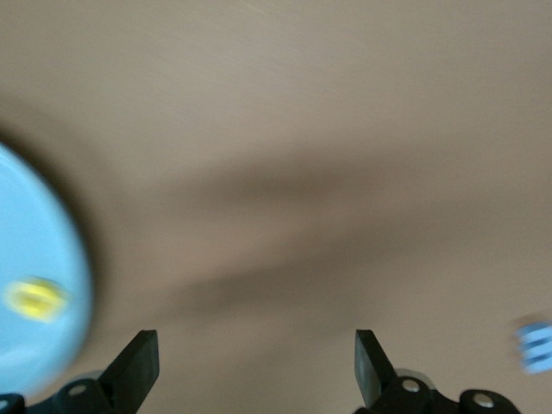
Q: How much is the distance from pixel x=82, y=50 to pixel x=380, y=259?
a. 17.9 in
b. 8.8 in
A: b.
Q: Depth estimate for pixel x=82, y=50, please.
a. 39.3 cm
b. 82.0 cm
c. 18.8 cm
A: c.
